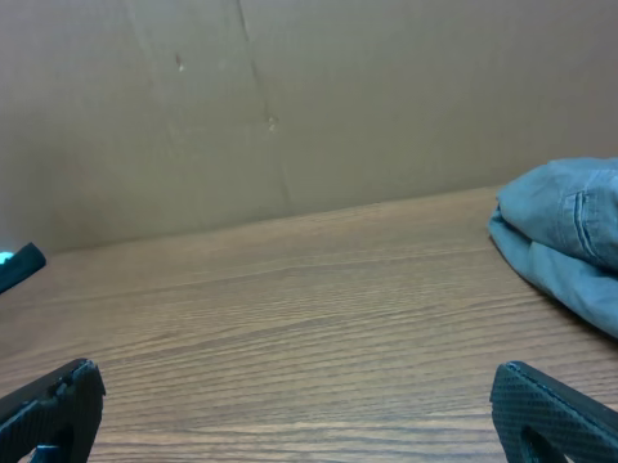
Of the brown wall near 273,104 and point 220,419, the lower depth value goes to point 220,419.
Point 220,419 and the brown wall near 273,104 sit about 16.5 in from each other.
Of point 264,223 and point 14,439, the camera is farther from point 264,223.
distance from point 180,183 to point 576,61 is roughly 22.4 in
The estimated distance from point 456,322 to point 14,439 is 13.9 in.
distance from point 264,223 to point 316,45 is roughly 10.4 in
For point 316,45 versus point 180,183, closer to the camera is point 316,45.
